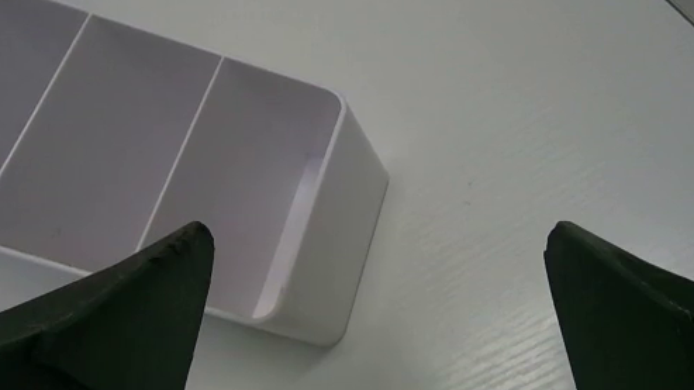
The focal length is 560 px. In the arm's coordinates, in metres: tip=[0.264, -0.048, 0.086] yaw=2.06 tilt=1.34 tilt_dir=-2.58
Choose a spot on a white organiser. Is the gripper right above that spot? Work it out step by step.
White organiser: at (89, 133)
Where the gripper would land: (452, 313)
Error right in the image ~ -0.125 m
Error up in the image ~ 0.061 m
Image right, in the arm's axes = (cos(yaw), sin(yaw)) = (cos(2.06), sin(2.06)) = (-0.470, 0.883)
Image up, in the arm's axes = (-sin(yaw), cos(yaw)) = (-0.883, -0.470)
Move = error right * image right + error up * image up = -0.125 * (-0.470, 0.883) + 0.061 * (-0.883, -0.470) = (0.005, -0.139) m
New position = tip + move = (0.264, -0.048) + (0.005, -0.139) = (0.269, -0.187) m
Distance to move = sqrt(0.005**2 + (-0.139)**2) = 0.139 m
Lined up (within 0.02 m)? 0.139 >= 0.02, so no
